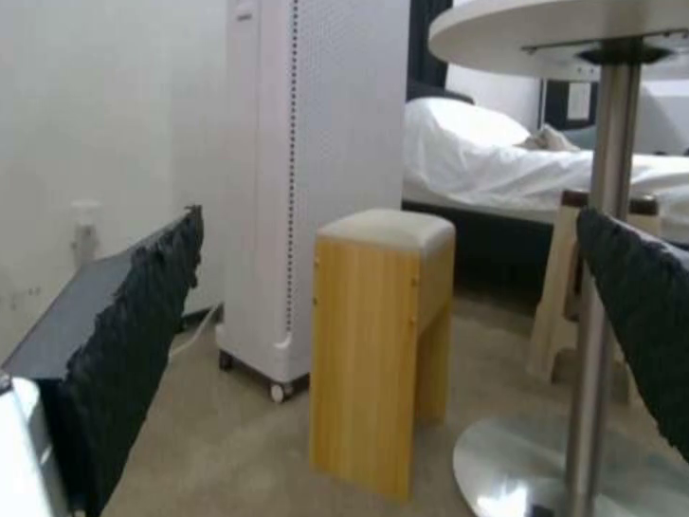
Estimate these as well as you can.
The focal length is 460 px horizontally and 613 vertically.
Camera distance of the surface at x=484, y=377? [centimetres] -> 158.7 cm
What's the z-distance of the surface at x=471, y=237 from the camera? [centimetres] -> 245.9 cm
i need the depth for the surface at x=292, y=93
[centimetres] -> 119.0 cm
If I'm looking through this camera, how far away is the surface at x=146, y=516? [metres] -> 0.912 m
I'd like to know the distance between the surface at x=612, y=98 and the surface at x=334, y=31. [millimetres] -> 734 mm
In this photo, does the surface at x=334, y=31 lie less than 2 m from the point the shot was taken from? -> yep
